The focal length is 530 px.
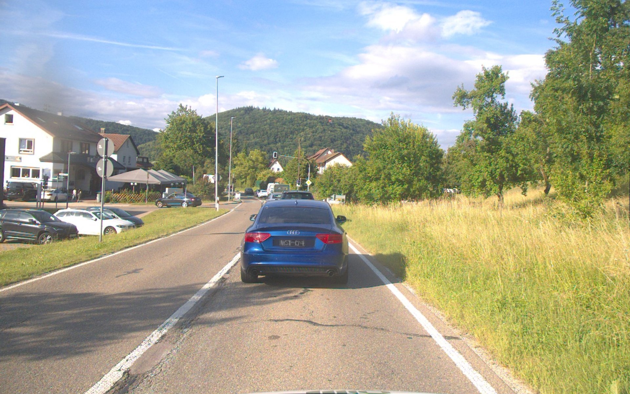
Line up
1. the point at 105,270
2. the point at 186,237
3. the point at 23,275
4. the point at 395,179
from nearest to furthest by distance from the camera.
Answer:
the point at 23,275 → the point at 105,270 → the point at 186,237 → the point at 395,179

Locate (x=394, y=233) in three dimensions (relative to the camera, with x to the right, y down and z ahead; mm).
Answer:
(2501, 1269, 17818)

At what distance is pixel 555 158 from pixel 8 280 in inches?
561

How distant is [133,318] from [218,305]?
1206 millimetres

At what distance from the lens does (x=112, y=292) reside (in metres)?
7.94

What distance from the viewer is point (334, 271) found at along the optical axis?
804 centimetres

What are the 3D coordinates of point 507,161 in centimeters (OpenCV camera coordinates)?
(1133, -185, 3208)

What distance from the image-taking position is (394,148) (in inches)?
1406

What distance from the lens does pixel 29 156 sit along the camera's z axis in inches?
2400

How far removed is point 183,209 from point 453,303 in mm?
41534

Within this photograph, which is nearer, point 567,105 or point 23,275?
point 23,275

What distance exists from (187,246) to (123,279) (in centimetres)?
602

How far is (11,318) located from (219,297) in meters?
2.65

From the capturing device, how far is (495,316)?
6.23 meters

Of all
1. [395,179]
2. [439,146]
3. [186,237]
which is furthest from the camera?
[439,146]

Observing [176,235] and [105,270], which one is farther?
[176,235]

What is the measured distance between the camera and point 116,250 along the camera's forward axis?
13.7 metres

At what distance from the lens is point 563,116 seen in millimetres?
14414

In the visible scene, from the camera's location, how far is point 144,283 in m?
8.75

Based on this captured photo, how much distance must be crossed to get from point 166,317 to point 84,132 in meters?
73.9

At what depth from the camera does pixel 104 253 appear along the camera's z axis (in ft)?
42.4

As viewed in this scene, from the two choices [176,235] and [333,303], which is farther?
[176,235]

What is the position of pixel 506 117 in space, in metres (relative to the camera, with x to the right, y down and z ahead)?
(10.99, -4.31, 31.19)
